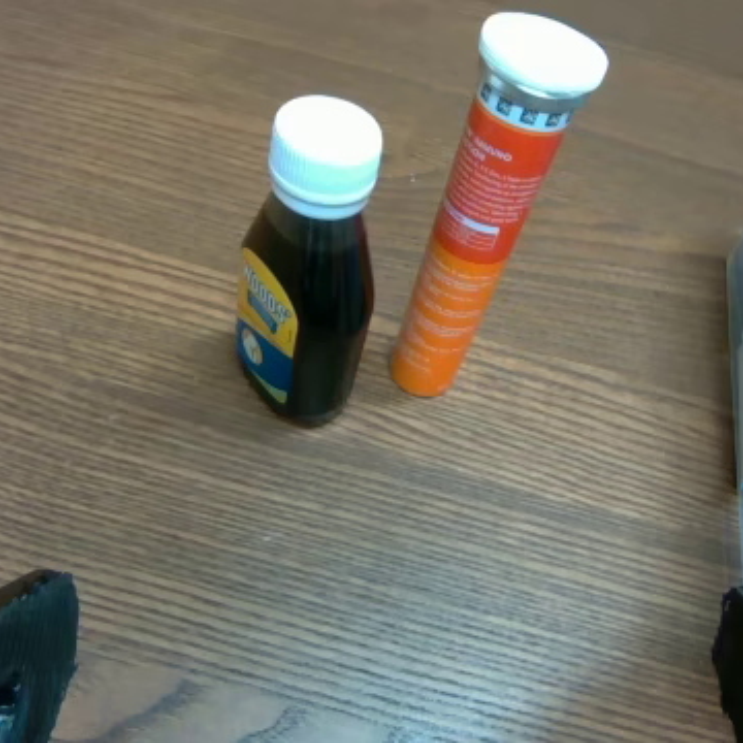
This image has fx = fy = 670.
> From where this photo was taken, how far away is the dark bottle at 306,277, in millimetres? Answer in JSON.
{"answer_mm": 199}
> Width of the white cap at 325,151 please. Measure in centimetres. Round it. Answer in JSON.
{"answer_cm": 3}
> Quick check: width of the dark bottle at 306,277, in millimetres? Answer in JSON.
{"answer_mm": 39}
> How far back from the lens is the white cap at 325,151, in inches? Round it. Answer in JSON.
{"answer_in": 7}
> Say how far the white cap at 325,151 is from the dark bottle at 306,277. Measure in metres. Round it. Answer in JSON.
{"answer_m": 0.04}
